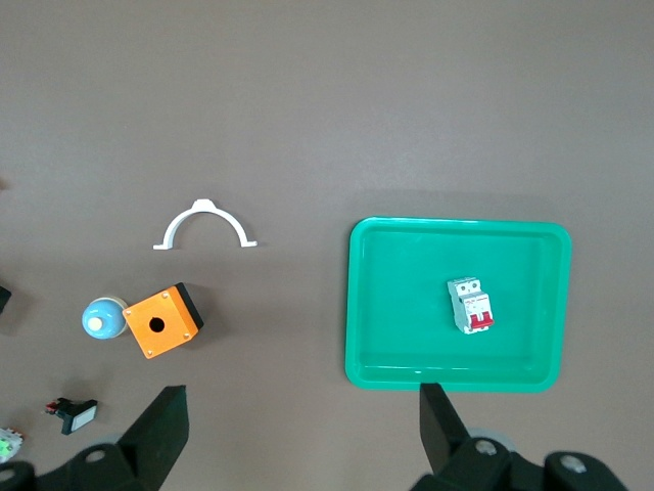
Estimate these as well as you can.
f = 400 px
**Distance between the green tray at 358,308 and the breaker at 470,305 please
Use centimetres. Reply in plain English.**
Best guess: 16.5 cm.

**Tell me how far into the scene the green tray at 358,308 sits, measured from the camera. Use centimetres. Reply in plain English.**
61.3 cm, roughly.

**Say the depth of the breaker at 470,305. Use centimetres. Reply in plain English.**
Its depth is about 55.7 cm.

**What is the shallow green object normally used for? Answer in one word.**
Holding

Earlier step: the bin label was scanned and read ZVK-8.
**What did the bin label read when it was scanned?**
It read ZVK-8.

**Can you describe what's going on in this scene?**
A plain grey-brown surface is seen from above, with a green tray on the right that has a small white and red device in it. To the left are a white arched piece, an orange box with a black side, a round blue item and a few small parts near the edge. Two dark gripper fingers reach in from the bottom.

